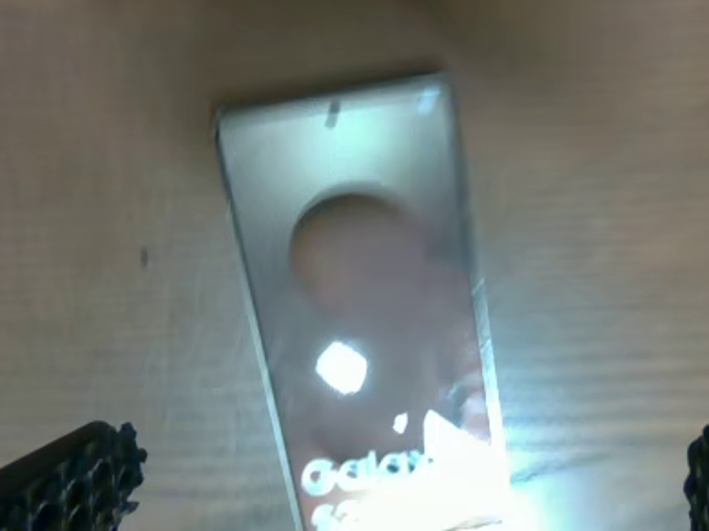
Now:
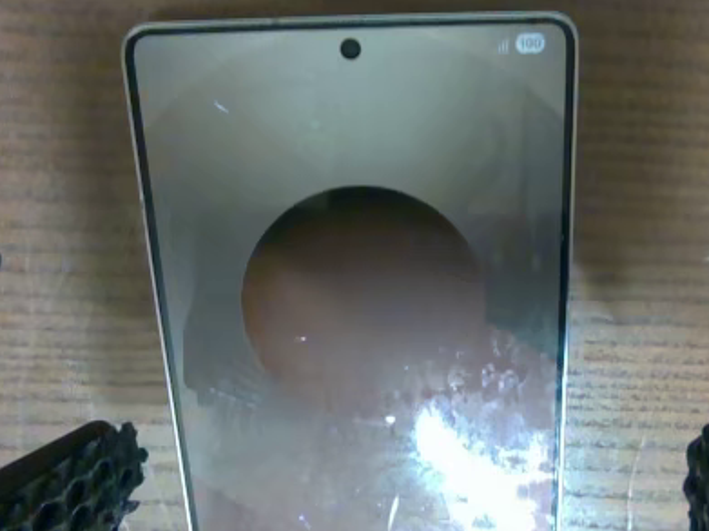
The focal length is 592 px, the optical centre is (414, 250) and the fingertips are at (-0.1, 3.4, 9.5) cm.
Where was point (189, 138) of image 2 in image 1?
[253, 173]
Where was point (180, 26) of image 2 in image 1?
[243, 110]
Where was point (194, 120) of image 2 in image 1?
[255, 162]
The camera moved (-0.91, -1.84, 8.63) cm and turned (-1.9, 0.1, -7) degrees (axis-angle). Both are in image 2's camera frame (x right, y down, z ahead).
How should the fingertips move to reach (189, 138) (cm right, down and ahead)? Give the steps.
Match in image 1: (253, 173)
Lens distortion: small
Corrected for the turn = (253, 173) rotated by (1.9, -0.1, 7) degrees = (263, 134)
Parallax in x = 263 − 189 = 74 px
Pixels from centre = 263 − 414 = -151 px
Depth = (focal length × move right − pixels from centre × move ahead) ÷ parallax = (592 × (-0.91) − (-151) × 8.63) ÷ 74 = (-538.72 − (-1303.13)) ÷ 74 = 764.41 ÷ 74 = 10.3 cm
Right of the camera = (x − centre x) × depth ÷ focal length = (189 − 414) × 10.3 ÷ 592 = -3.9 cm
Down from the camera = (y − centre y) × depth ÷ focal length = (138 − 250) × 10.3 ÷ 592 = -1.9 cm
Offset = (right, down, depth) − fingertips = (-3.9, -1.9, 10.3) − (-0.1, 3.4, 9.5) = (-3.8, -5.3, 0.8) cm
Between the fingers? no
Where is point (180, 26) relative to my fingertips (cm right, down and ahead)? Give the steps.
Match in image 1: (243, 110)
Lens distortion: small
Corrected for the turn = (243, 110) rotated by (1.9, -0.1, 7) degrees = (260, 69)
Parallax in x = 260 − 180 = 80 px
Pixels from centre = 260 − 414 = -154 px
Depth = (focal length × move right − pixels from centre × move ahead) ÷ parallax = (592 × (-0.91) − (-154) × 8.63) ÷ 80 = (-538.72 − (-1329.02)) ÷ 80 = 790.3 ÷ 80 = 9.9 cm
Right of the camera = (x − centre x) × depth ÷ focal length = (180 − 414) × 9.9 ÷ 592 = -3.9 cm
Down from the camera = (y − centre y) × depth ÷ focal length = (26 − 250) × 9.9 ÷ 592 = -3.7 cm
Offset = (right, down, depth) − fingertips = (-3.9, -3.7, 9.9) − (-0.1, 3.4, 9.5) = (-3.8, -7.1, 0.4) cm
Between the fingers? no
